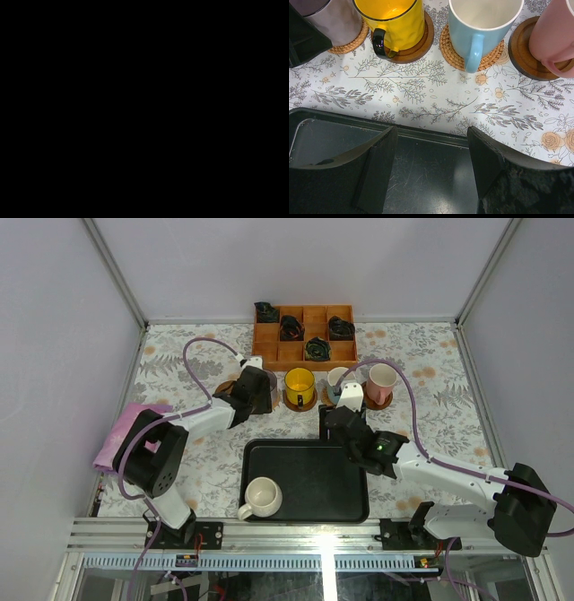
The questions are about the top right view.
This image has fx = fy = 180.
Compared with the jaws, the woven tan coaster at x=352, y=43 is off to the left.
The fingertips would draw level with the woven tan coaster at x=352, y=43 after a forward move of 20.1 centimeters.
